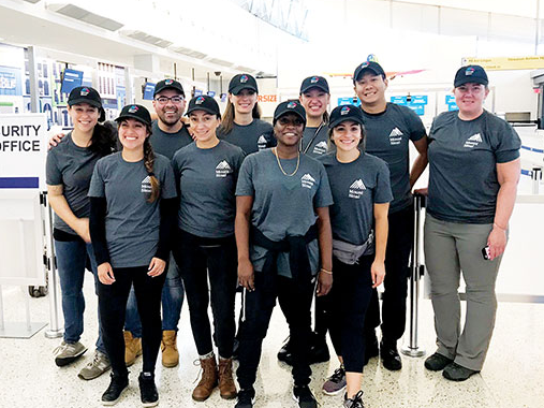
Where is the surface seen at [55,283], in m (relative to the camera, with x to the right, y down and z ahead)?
(-1.49, 0.55, 3.57)

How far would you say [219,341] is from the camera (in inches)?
108

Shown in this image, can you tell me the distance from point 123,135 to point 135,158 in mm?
122

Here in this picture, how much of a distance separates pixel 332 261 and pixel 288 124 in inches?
27.0

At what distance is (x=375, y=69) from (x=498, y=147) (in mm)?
729

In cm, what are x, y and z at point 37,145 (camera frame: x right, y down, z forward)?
(-163, -41, 360)

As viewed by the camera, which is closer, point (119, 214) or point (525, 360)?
point (119, 214)

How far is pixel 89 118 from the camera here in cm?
274

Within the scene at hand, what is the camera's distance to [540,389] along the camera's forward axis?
2849 mm

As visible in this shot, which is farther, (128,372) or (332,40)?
(332,40)

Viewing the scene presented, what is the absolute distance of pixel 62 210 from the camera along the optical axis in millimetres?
2758

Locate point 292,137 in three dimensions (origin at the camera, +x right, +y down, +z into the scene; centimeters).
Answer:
(9, -30, 240)

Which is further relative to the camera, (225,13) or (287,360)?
(225,13)

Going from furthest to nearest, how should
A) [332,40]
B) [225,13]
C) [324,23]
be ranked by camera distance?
1. [324,23]
2. [225,13]
3. [332,40]

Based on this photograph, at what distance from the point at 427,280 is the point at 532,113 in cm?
2202

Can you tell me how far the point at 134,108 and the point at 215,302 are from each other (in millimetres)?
1040

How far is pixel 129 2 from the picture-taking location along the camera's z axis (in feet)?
41.1

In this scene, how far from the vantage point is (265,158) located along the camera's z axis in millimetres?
2443

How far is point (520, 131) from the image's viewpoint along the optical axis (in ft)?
43.4

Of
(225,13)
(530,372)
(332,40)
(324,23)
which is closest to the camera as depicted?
(530,372)

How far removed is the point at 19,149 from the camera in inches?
142

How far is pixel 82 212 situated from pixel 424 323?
2438mm

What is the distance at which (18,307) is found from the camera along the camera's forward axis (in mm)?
4088
